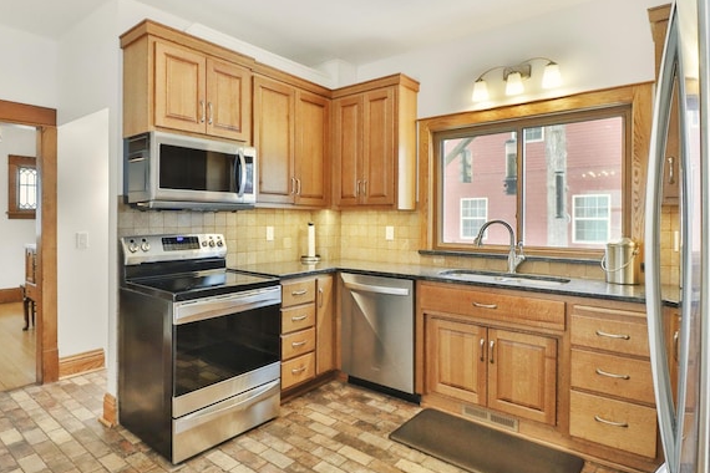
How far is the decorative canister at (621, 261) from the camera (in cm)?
246.9
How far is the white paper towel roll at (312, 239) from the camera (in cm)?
364.4
